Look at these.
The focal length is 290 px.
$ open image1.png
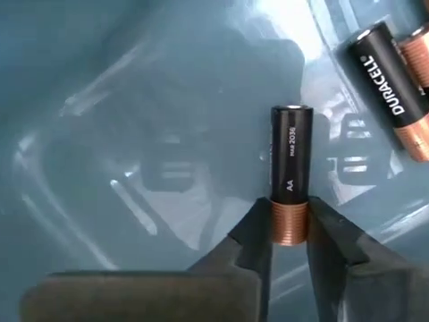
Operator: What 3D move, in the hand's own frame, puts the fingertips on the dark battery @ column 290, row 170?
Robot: right: 0.0 inches, up: 0.8 inches and back: 0.3 inches
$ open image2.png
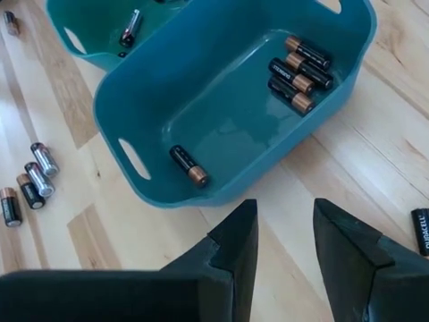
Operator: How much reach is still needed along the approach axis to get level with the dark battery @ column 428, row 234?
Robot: 2.8 inches
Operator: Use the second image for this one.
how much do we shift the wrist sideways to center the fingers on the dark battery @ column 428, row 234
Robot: right: 4.2 inches
